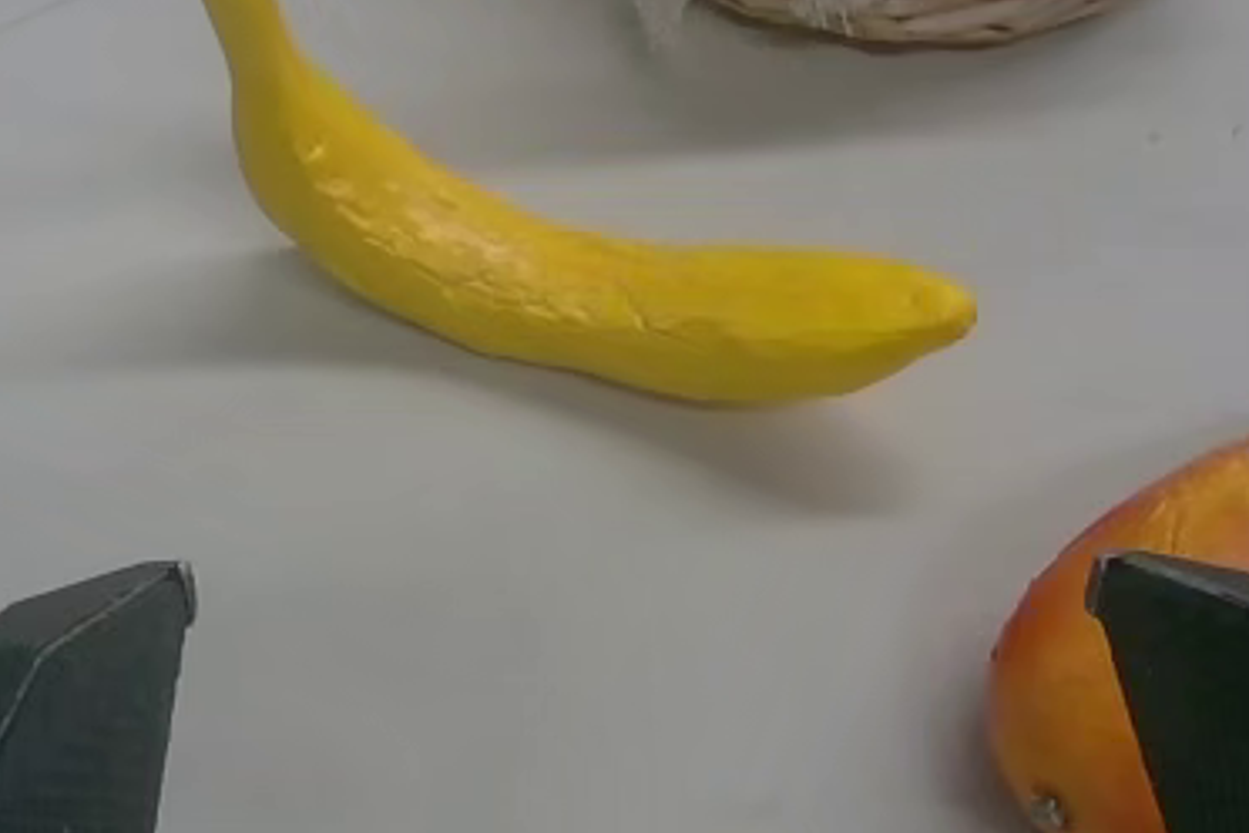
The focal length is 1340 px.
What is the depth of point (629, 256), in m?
0.257
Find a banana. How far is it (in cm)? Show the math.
Location: (689, 324)
Opposite edges: (233, 90), (858, 385)
Span in the image = sqrt((858 - 233)**2 + (385 - 90)**2) = 691 px
Physical span ~ 13.1 cm
Depth = focal length * physical span / span in the image = 1340 * 13.1 / 691 = 25.4 cm
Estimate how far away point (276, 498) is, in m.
0.246
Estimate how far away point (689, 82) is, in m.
0.312
